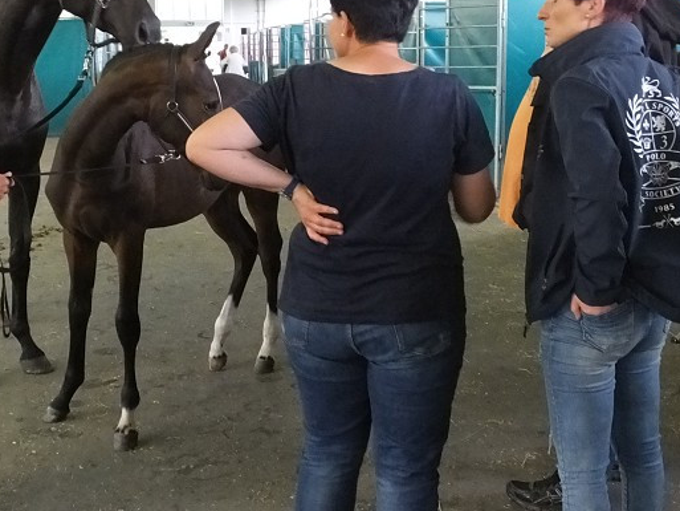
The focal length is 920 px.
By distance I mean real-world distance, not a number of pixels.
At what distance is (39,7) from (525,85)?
6640 millimetres

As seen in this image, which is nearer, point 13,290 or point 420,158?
point 420,158

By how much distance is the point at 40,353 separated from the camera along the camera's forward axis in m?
4.48

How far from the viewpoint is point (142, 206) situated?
3707 millimetres

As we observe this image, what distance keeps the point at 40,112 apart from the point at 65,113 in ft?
35.3

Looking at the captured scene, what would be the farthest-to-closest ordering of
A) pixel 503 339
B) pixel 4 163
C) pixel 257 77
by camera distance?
pixel 257 77, pixel 503 339, pixel 4 163

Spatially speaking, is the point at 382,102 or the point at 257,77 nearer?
the point at 382,102

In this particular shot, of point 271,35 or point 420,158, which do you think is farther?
point 271,35

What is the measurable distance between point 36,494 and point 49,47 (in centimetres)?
1285

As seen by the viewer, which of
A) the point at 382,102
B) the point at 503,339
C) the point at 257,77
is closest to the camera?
the point at 382,102

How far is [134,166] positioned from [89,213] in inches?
10.3

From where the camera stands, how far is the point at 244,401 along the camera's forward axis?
4.16 m

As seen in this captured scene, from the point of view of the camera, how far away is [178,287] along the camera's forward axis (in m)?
6.25

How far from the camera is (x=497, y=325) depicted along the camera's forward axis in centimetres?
536

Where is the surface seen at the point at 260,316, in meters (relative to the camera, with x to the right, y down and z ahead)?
(-0.49, 0.37, 5.56)

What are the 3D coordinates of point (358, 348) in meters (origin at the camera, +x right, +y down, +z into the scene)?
(0.04, 0.21, 2.09)

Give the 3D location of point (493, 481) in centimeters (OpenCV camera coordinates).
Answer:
(56, 83, 342)

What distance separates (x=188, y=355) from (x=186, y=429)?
100cm

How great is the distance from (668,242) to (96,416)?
2642 mm

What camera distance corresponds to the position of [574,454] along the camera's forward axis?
2255 millimetres

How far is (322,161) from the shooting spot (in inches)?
78.9

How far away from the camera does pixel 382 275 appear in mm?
2043

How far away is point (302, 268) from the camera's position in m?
2.12
